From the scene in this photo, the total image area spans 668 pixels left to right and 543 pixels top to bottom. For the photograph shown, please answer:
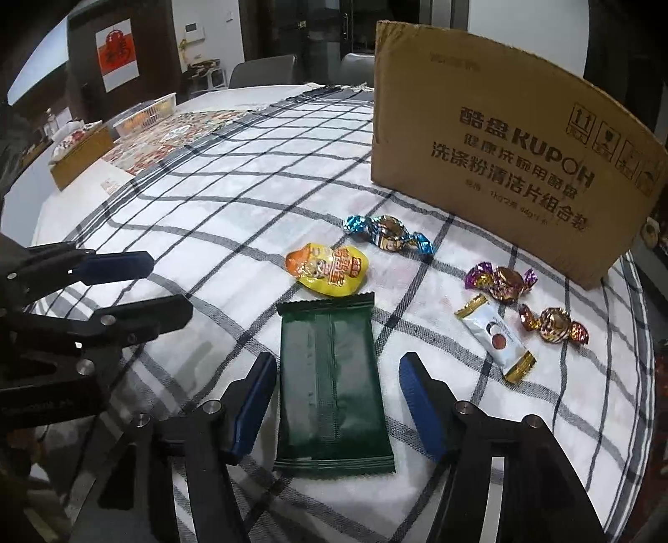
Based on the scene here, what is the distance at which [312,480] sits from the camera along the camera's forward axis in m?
0.094

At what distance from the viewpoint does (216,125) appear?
39.8cm

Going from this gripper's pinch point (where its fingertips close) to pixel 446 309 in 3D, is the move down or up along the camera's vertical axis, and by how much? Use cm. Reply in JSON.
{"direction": "up", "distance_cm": 2.3}

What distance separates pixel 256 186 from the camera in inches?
9.06

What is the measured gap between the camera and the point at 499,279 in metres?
0.142

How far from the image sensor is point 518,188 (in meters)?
0.142

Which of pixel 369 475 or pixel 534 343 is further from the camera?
pixel 534 343

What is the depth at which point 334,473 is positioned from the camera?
9.6 cm

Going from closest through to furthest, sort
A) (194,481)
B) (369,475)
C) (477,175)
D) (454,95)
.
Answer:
(194,481), (369,475), (454,95), (477,175)

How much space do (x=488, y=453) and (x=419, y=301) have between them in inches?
4.17

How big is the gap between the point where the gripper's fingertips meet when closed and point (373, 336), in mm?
20

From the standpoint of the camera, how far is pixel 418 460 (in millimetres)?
98

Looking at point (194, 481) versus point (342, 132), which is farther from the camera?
point (342, 132)

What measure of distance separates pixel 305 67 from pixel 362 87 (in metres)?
0.328

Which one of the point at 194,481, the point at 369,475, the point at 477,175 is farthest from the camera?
the point at 477,175

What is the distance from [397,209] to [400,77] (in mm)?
108

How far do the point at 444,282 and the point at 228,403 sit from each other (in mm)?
141

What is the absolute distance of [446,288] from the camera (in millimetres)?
155

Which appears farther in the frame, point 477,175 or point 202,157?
point 202,157

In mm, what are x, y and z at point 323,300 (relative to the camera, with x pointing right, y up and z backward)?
(-8, -7, -139)

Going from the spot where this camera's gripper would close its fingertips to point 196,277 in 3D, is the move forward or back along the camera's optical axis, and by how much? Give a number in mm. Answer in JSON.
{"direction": "forward", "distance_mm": 36}

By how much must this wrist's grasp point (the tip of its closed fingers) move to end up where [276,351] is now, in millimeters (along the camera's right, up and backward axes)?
(-34, 2, -4)

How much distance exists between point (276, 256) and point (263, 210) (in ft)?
0.193

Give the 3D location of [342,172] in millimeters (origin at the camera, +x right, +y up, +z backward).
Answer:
(4, 116, -240)

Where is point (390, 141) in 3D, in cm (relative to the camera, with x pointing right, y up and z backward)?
(4.2, 11.7, -18.0)

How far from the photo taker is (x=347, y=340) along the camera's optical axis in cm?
12.6

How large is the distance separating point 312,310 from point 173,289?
0.108 meters
